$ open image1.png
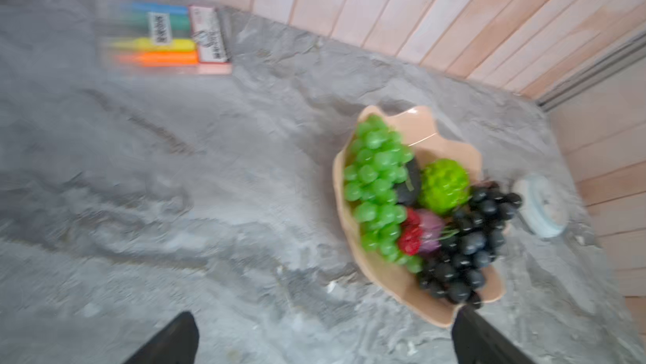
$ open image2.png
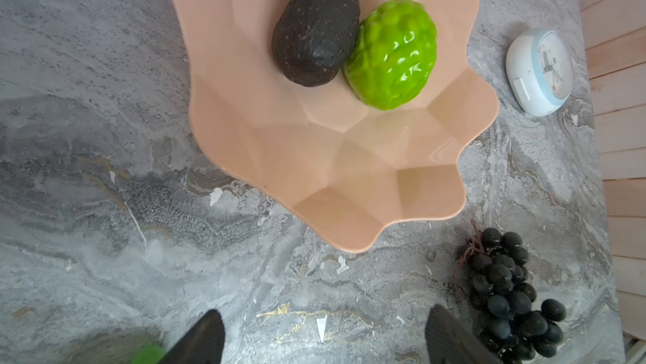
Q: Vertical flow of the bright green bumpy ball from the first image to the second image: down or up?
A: up
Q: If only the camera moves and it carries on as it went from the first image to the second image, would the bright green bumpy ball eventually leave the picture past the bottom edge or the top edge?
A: the top edge
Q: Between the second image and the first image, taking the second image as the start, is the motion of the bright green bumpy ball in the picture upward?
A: no
